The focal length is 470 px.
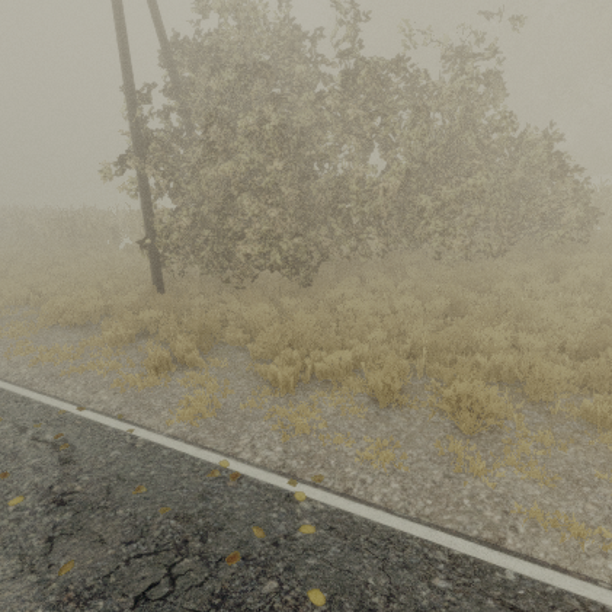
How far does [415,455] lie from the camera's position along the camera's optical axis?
5.64m

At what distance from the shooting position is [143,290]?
13.5 m

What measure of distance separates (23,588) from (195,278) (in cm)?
1032

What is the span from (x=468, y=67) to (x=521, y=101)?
31759 mm

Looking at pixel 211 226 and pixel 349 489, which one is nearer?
pixel 349 489

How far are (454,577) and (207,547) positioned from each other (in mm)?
2142

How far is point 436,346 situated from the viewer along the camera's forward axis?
8259 mm

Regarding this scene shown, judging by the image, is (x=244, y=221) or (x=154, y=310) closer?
(x=154, y=310)

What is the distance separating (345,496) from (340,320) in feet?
17.0

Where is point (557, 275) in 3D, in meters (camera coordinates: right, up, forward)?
(5.92, 0.70, 11.77)

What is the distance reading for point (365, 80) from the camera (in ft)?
34.7

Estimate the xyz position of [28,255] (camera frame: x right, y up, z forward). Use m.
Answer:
(-11.98, 2.19, 19.06)

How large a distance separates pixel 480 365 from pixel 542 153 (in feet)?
26.9

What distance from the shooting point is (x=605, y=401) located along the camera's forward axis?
21.1 ft

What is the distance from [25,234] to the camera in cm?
2417

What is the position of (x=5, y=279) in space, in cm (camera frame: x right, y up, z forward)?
(-1005, 88, 1465)

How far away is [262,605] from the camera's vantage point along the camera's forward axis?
3583mm

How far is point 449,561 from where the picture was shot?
401 cm

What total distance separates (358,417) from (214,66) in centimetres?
877

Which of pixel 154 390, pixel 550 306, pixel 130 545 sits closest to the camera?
pixel 130 545

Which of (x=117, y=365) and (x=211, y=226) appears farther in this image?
(x=211, y=226)

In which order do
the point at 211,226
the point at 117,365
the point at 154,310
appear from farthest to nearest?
the point at 211,226, the point at 154,310, the point at 117,365

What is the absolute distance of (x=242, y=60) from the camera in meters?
11.4
